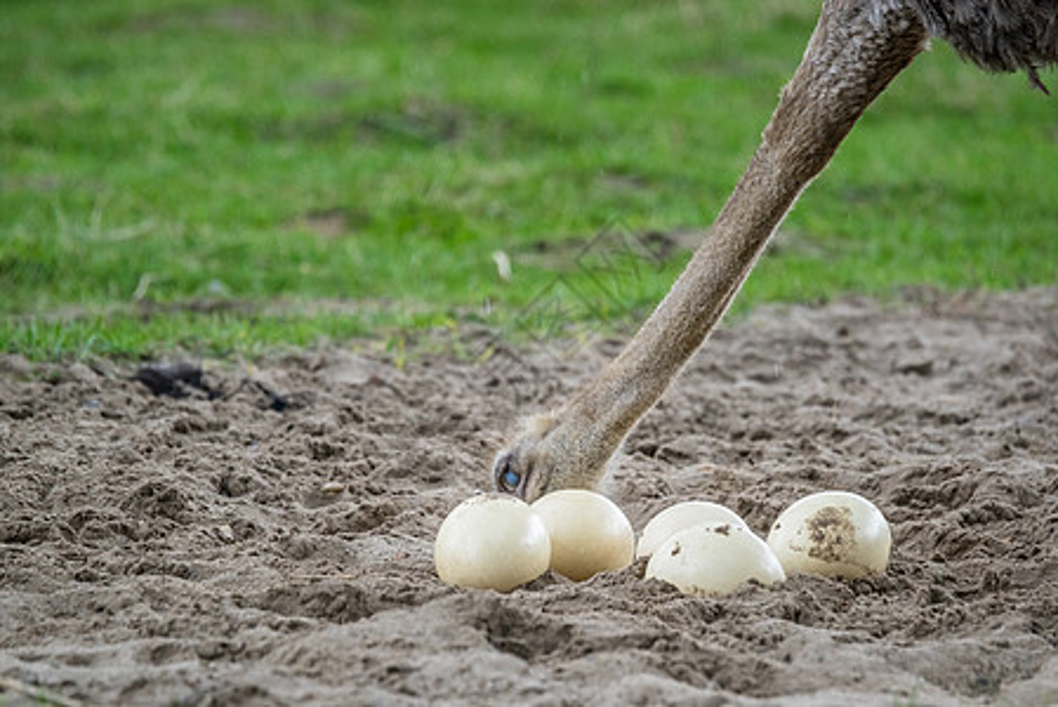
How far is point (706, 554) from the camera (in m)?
8.54
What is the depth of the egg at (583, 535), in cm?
910.2
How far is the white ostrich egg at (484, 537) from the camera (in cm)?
863.3
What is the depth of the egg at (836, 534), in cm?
895.3
